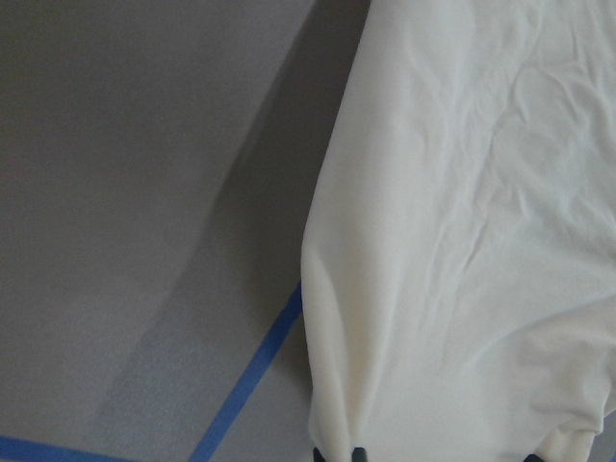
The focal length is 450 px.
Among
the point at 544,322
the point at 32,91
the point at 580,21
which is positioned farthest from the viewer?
the point at 544,322

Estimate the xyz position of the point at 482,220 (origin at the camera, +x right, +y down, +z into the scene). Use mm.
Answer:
(93, -7, 238)

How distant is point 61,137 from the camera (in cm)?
15.4

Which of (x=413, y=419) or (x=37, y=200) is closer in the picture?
(x=37, y=200)

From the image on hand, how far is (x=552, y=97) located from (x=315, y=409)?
0.20 metres

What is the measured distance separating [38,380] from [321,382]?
114 mm

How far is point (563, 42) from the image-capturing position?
0.740 feet

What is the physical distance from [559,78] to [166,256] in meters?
0.21

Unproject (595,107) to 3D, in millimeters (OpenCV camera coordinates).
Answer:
(158, -70, 246)

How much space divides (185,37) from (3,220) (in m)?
0.09

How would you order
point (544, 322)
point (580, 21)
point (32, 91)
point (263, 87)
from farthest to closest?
point (544, 322) → point (580, 21) → point (263, 87) → point (32, 91)

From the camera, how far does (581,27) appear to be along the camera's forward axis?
22.7cm

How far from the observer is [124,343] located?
0.18 metres

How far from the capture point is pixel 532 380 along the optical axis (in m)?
0.28

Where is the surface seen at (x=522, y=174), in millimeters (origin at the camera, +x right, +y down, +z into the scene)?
(114, -31, 239)

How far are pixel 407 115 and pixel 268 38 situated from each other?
63mm

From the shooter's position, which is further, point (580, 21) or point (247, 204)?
point (580, 21)

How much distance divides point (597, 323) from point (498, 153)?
14.2cm

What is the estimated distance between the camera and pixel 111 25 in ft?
0.49

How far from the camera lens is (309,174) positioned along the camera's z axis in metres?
0.20

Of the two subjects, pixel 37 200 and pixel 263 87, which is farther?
pixel 263 87

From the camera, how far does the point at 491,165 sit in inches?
9.01

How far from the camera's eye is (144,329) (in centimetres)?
18.7
